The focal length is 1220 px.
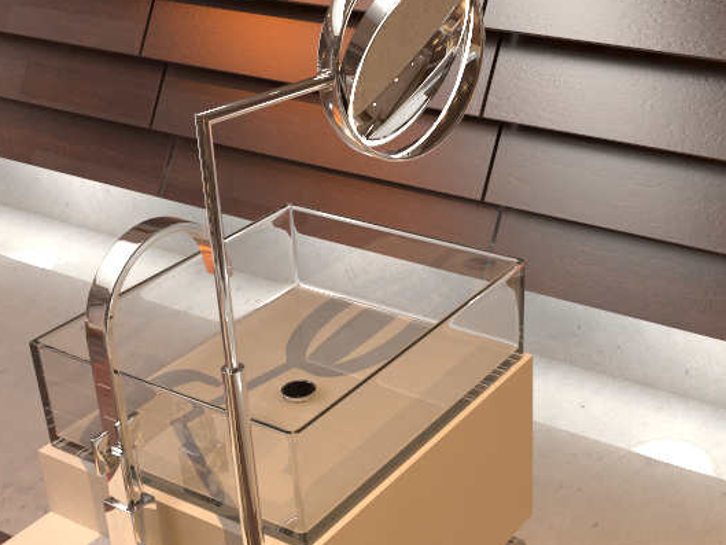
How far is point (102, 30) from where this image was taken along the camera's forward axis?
313cm

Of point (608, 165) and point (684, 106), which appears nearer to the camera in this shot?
point (684, 106)

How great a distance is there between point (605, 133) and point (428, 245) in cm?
105

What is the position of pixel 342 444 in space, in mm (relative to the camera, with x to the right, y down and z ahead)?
(-18, 157, 1123)

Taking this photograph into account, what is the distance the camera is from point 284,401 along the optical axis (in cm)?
133

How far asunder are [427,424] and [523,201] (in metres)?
1.36

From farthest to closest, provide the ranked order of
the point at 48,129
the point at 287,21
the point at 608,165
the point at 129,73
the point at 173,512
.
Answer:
the point at 48,129
the point at 129,73
the point at 287,21
the point at 608,165
the point at 173,512

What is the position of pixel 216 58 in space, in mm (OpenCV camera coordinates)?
(-345, -507, 2918)

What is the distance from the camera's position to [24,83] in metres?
3.40

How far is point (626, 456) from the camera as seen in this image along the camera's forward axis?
7.82 ft

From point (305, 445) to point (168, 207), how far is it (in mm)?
2495

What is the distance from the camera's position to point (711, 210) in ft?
7.61

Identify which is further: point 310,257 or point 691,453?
point 691,453

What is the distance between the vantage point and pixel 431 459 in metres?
1.26

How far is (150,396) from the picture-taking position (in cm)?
116

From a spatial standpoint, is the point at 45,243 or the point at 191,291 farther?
the point at 45,243

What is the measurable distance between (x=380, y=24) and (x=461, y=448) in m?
0.52

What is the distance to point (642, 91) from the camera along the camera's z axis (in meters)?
2.32

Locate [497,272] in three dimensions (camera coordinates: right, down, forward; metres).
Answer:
(0.15, 0.00, 1.37)

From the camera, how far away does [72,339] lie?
4.20ft

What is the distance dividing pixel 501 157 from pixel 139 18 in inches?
41.3

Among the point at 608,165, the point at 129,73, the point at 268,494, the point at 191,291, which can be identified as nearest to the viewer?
the point at 268,494

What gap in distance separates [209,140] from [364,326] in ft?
1.90
